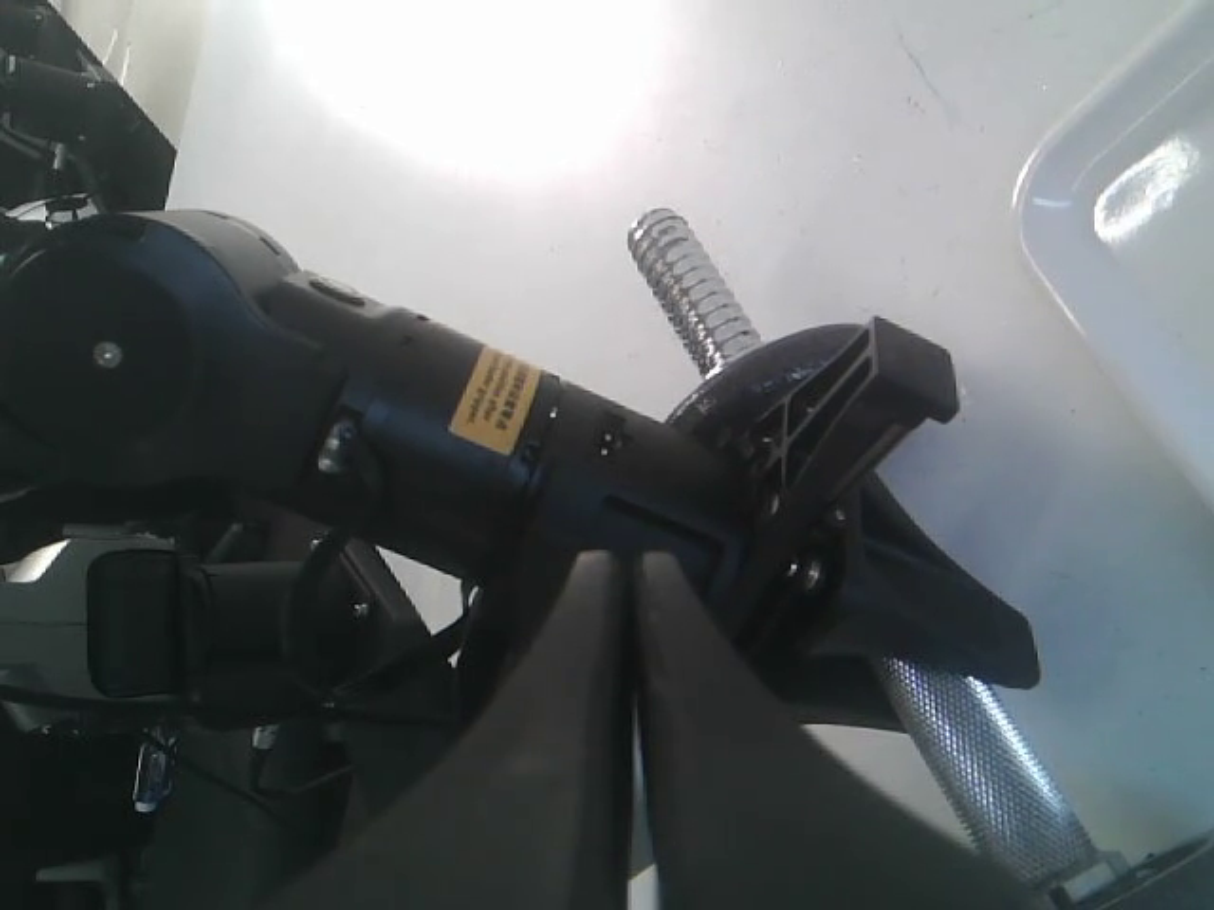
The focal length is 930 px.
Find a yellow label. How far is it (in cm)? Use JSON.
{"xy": [492, 399], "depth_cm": 21.3}
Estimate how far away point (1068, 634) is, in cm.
27.7
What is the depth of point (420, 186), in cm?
55.9
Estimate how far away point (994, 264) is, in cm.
30.8
